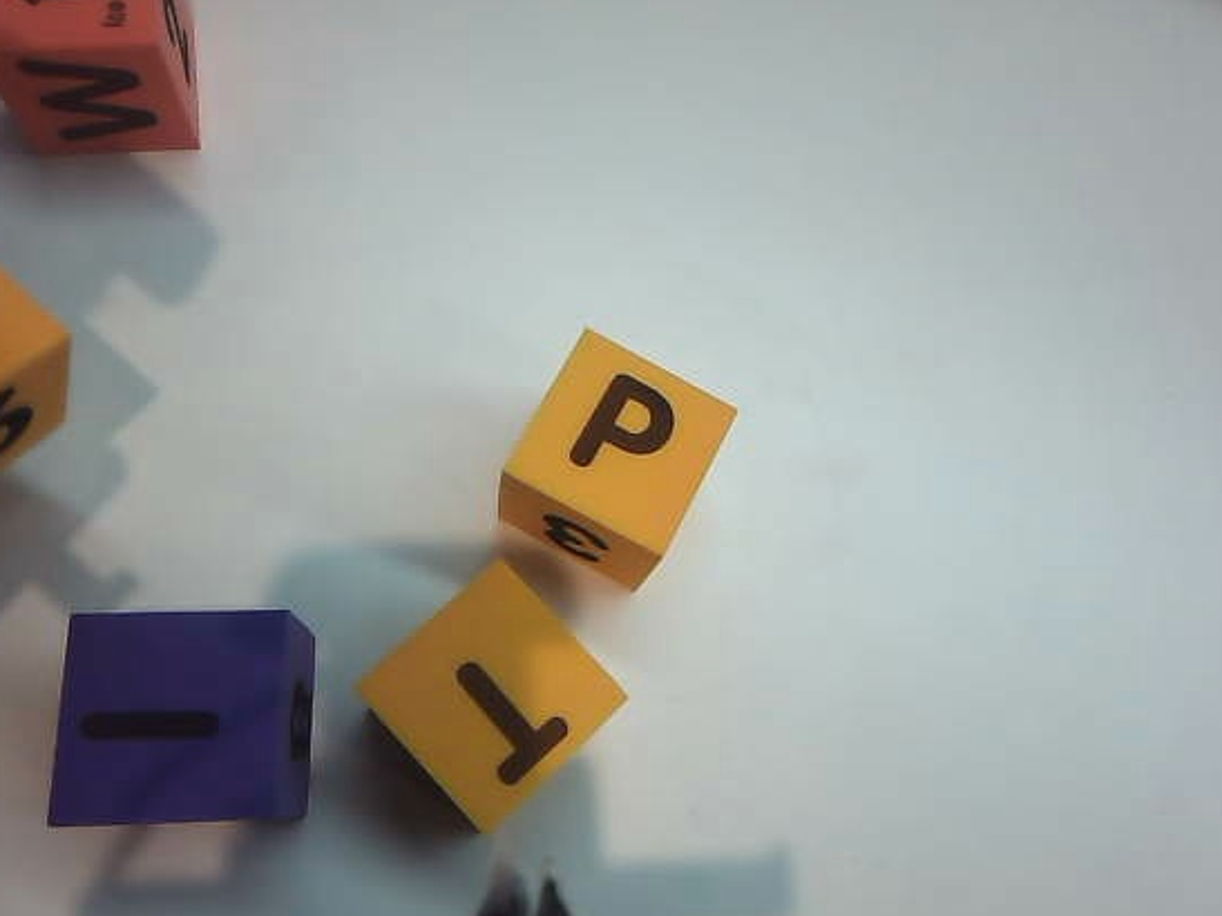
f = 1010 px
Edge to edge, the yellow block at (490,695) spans 49 mm.
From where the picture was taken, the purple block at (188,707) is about 247 mm away.
